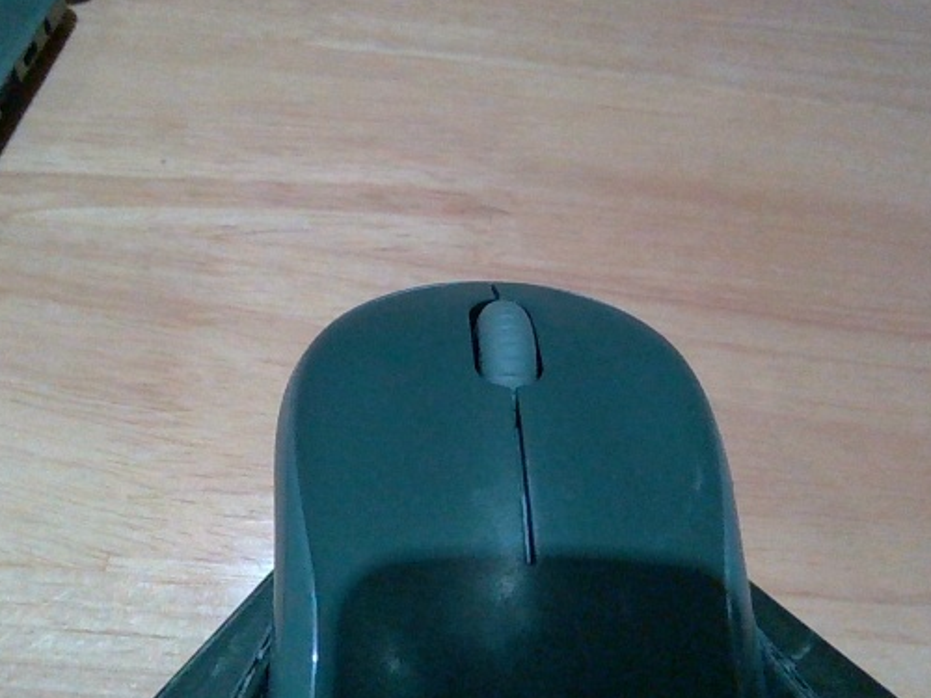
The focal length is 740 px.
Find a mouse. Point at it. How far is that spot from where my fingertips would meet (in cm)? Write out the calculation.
Where the fingertips would meet: pixel (492, 584), depth ≈ 10.0 cm
Mouse: pixel (518, 650), depth ≈ 7.2 cm
Forward = object depth - fingertip depth = 7.2 - 10.0 = -2.8 cm
Right of the fingertips ≈ 0.0 cm
Down from the fingertips ≈ 0.0 cm
Distance = √(forward² + right² + down²) = √((-2.8)² + 0.0² + 0.0²) = 2.8 cm
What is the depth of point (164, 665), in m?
0.112
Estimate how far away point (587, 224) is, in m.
0.175
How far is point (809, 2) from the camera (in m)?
0.244
